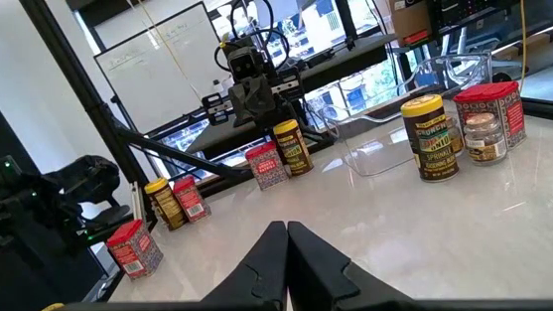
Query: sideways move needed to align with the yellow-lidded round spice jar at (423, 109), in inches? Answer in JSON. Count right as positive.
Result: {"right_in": 7.6}
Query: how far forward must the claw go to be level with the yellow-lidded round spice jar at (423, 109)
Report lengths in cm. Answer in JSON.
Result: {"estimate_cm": 30.9}
